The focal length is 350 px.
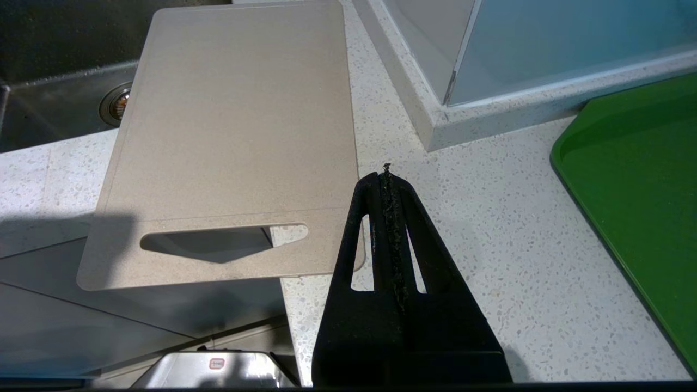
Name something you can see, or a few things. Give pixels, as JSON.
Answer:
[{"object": "green tray", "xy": [636, 179]}, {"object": "cream cutting board", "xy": [234, 136]}]

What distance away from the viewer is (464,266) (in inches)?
11.42

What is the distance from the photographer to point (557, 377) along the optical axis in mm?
250

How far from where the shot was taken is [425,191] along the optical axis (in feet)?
1.069
